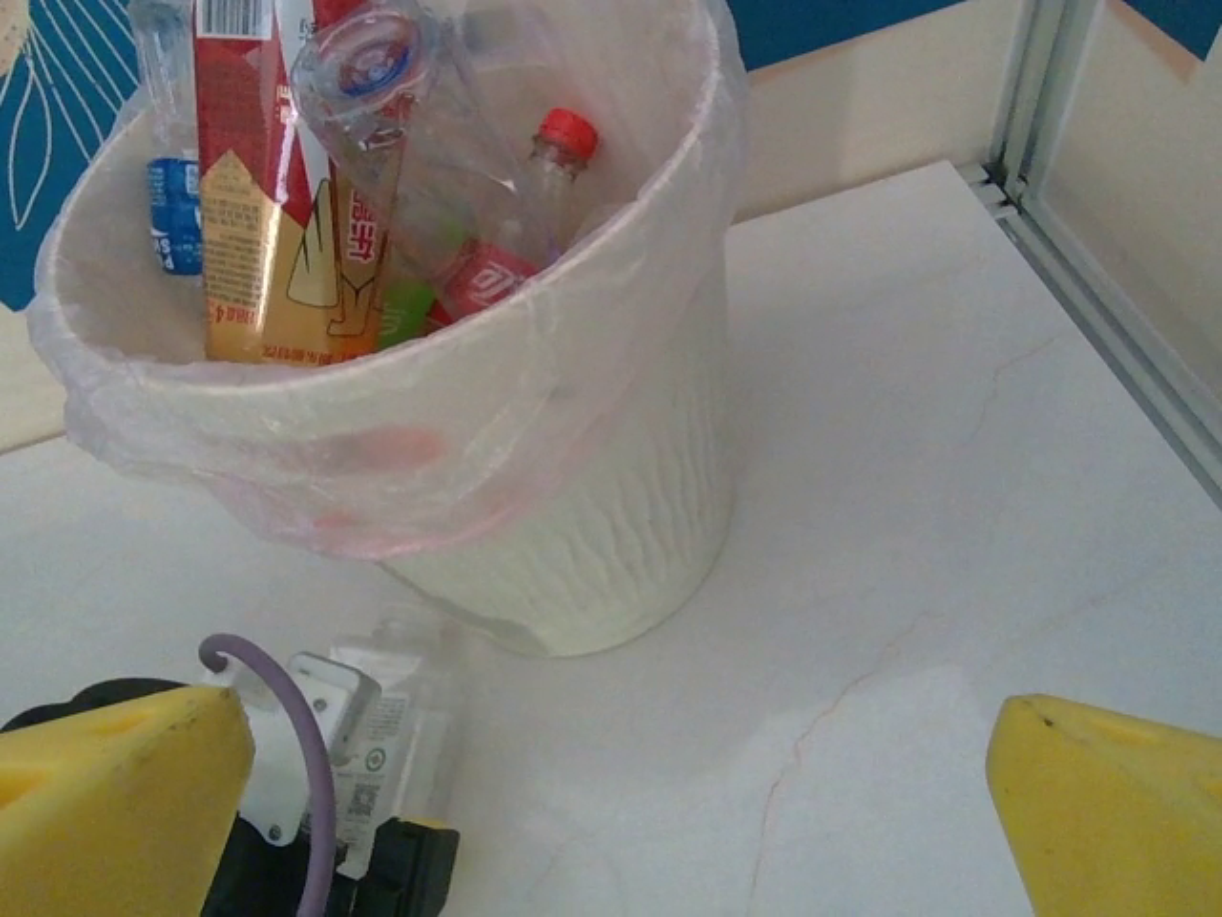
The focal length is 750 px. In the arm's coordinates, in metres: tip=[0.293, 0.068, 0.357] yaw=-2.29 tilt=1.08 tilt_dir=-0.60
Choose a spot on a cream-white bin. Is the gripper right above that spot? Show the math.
Cream-white bin: at (611, 516)
Spot straight below the gripper: (763, 906)
Gap right in the picture ≈ -0.043 m
Gap up in the picture ≈ 0.140 m
Picture right, in the arm's axes = (cos(yaw), sin(yaw)) = (cos(-2.29), sin(-2.29)) = (-0.659, -0.752)
Picture up, in the arm's axes = (-sin(yaw), cos(yaw)) = (0.752, -0.659)
Move = gap right * picture right + gap up * picture up = -0.043 * (-0.659, -0.752) + 0.140 * (0.752, -0.659) = (0.134, -0.060) m
Goal = tip + move = (0.293, 0.068) + (0.134, -0.060) = (0.427, 0.008) m
Length of the move = sqrt(0.134^2 + (-0.060)^2) = 0.147 m
Lined up (within 0.02 m)? 0.147 >= 0.02, so no
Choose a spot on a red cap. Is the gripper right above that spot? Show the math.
Red cap: at (564, 134)
Spot straight below the gripper: (763, 906)
Gap right in the picture ≈ -0.054 m
Gap up in the picture ≈ 0.332 m
Picture right, in the arm's axes = (cos(yaw), sin(yaw)) = (cos(-2.29), sin(-2.29)) = (-0.659, -0.752)
Picture up, in the arm's axes = (-sin(yaw), cos(yaw)) = (0.752, -0.659)
Move = gap right * picture right + gap up * picture up = -0.054 * (-0.659, -0.752) + 0.332 * (0.752, -0.659) = (0.285, -0.178) m
Goal = tip + move = (0.293, 0.068) + (0.285, -0.178) = (0.578, -0.110) m
Length of the move = sqrt(0.285^2 + (-0.178)^2) = 0.336 m
Lined up (within 0.02 m)? 0.336 >= 0.02, so no
